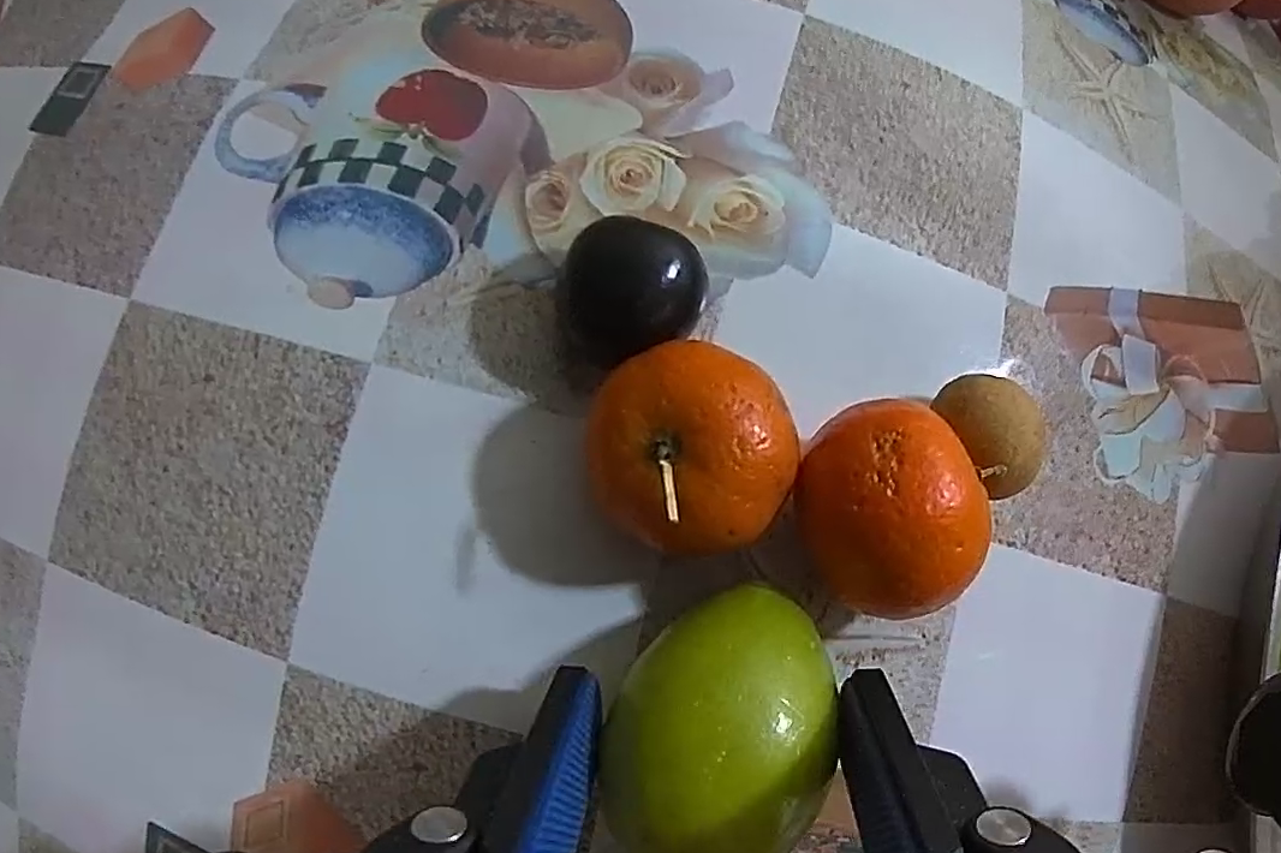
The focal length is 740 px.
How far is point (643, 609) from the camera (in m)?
0.141
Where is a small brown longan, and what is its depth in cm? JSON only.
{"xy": [988, 422], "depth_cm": 13.6}
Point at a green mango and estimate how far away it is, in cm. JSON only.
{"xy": [720, 752], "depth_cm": 10.3}
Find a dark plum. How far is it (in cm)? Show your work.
Pixel: (633, 292)
Opposite edges: (557, 316), (699, 252)
Size in pixels = √((699 − 557)² + (316 − 252)²) = 156 px
Physical size ≈ 2.8 cm
Distance = focal length × physical size ÷ size in pixels = 740 × 2.8 ÷ 156 = 13.3 cm
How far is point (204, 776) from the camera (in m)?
0.115
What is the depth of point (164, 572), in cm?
12.0
